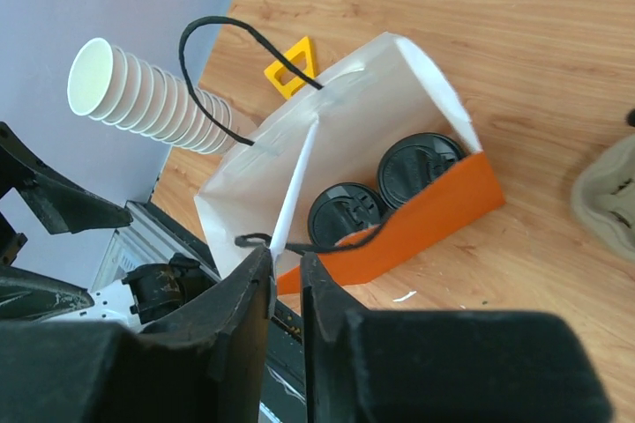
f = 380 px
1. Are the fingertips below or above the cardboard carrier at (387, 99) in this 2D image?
Below.
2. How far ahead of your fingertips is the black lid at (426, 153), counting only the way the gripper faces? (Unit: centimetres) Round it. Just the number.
20
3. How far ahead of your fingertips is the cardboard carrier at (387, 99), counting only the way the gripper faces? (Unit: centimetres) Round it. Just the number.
20
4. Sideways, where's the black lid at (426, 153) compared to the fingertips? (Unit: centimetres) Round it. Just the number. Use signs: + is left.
-13
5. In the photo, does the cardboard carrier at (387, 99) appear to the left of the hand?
No.
